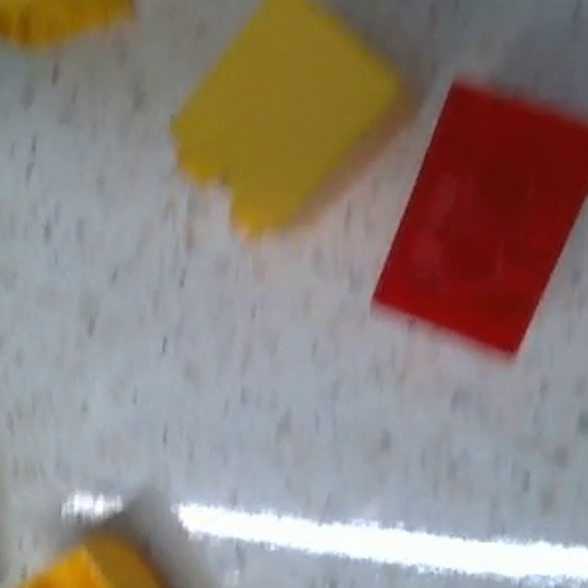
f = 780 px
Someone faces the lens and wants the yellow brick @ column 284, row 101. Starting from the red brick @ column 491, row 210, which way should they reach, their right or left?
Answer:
right
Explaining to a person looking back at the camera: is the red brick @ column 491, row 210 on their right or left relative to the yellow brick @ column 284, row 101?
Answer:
left
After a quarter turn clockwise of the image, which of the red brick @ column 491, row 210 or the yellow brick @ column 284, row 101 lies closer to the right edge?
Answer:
the yellow brick
